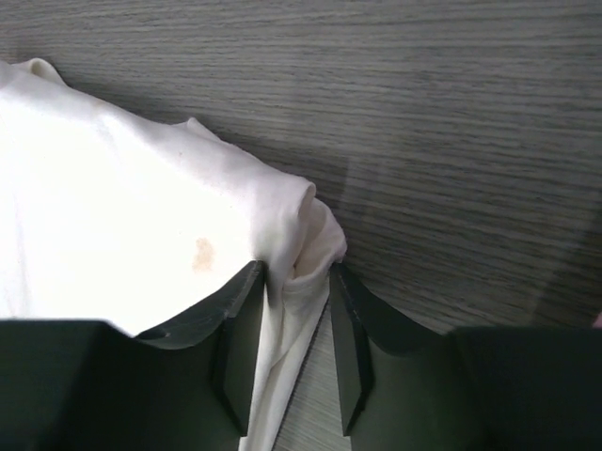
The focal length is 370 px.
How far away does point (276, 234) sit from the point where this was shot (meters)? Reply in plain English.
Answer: The camera sees point (276, 234) at a depth of 0.136 meters.
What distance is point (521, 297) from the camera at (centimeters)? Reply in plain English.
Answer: From the lens, point (521, 297) is about 12.1 centimeters away.
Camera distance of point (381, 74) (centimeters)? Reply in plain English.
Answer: In this image, the depth of point (381, 74) is roughly 13.0 centimeters.
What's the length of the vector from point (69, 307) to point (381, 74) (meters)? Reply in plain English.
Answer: Measured in 3D, the distance from point (69, 307) to point (381, 74) is 0.243 meters.
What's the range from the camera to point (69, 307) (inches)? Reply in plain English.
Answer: Relative to the camera, point (69, 307) sits at a depth of 9.6 inches.
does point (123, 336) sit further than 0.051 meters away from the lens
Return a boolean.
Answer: False
